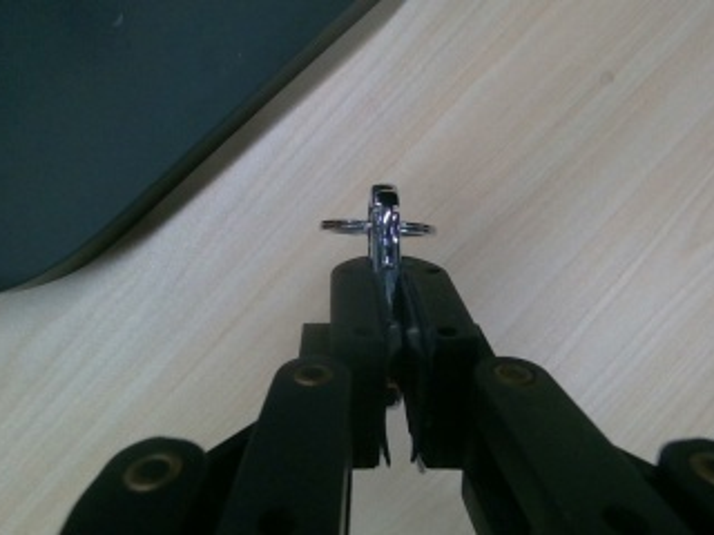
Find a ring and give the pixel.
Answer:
[380,224]

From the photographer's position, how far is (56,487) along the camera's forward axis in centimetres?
18.2

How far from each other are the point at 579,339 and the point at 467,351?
0.156 m

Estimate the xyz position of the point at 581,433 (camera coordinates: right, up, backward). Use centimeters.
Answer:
(2.8, -2.1, -6.1)

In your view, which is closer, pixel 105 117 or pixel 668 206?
pixel 105 117

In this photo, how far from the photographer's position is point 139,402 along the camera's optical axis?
185 millimetres

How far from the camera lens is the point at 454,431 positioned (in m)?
0.083

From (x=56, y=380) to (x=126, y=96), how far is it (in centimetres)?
11.1

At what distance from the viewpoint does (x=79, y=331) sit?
0.590ft

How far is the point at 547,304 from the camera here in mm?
210

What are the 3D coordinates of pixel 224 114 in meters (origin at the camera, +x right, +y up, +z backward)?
(-0.051, 0.059, -0.183)

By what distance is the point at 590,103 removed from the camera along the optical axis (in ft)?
0.683

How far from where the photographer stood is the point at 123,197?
180 mm

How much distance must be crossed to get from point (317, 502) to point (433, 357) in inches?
1.38

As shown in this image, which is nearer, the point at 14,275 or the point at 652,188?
the point at 14,275

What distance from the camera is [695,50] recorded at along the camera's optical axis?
0.215 m

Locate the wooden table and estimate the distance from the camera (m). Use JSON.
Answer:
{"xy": [590, 188], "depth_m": 0.210}

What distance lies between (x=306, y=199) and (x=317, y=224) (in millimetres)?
11

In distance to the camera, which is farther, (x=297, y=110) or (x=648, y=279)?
(x=648, y=279)
